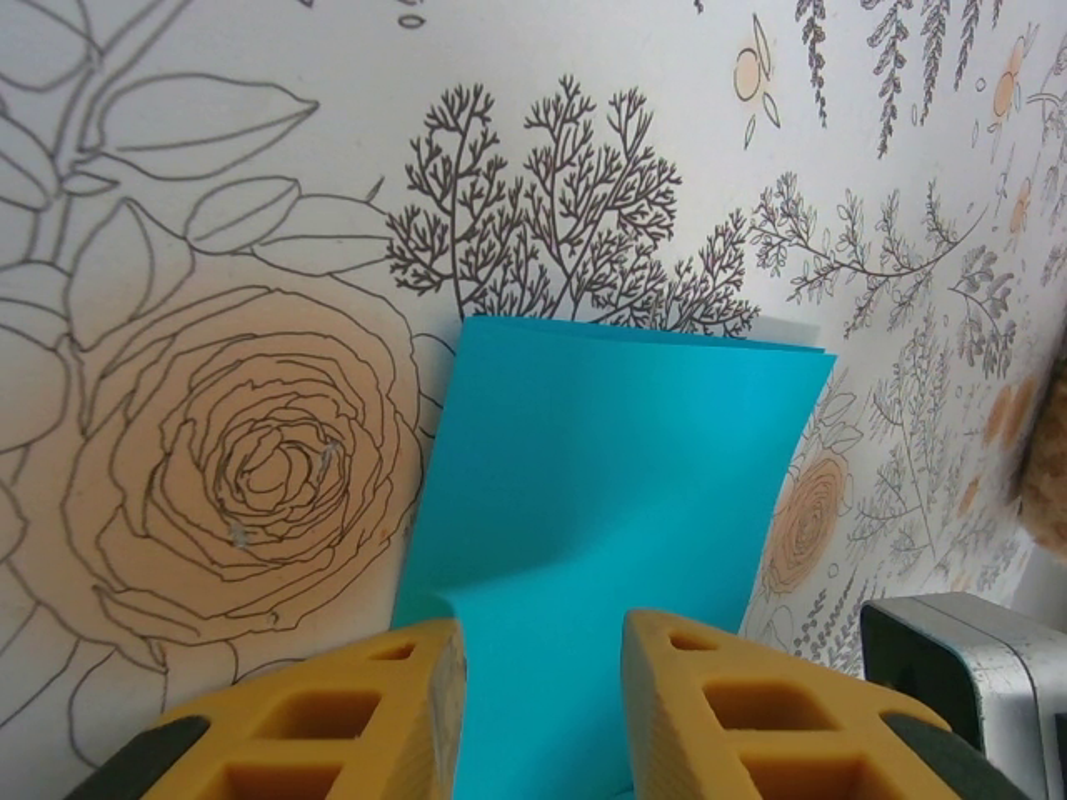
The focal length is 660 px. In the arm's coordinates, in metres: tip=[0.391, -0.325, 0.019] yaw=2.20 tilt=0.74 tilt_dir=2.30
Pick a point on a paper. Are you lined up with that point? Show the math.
Paper: pixel (609, 462)
Where the gripper would land, going straight down: (502, 616)
Gap right in the picture ≈ 0.021 m
Gap up in the picture ≈ 0.019 m
Picture right, in the arm's axes = (cos(yaw), sin(yaw)) = (cos(2.20), sin(2.20)) = (-0.589, 0.808)
Picture up, in the arm's axes = (-sin(yaw), cos(yaw)) = (-0.808, -0.589)
Move = gap right * picture right + gap up * picture up = 0.021 * (-0.589, 0.808) + 0.019 * (-0.808, -0.589) = (-0.028, 0.006) m
Target = tip + move = (0.391, -0.325) + (-0.028, 0.006) = (0.363, -0.319) m
Length of the move = sqrt((-0.028)^2 + 0.006^2) = 0.029 m
Lined up (within 0.02 m)? 0.029 >= 0.02, so no
